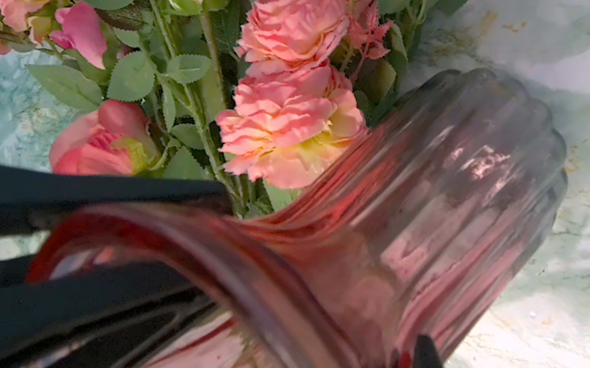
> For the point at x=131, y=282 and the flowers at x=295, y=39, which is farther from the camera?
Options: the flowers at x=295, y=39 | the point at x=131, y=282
the flowers at x=295, y=39
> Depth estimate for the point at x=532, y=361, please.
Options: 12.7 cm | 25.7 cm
25.7 cm
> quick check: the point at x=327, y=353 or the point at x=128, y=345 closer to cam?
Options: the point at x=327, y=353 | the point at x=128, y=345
the point at x=327, y=353
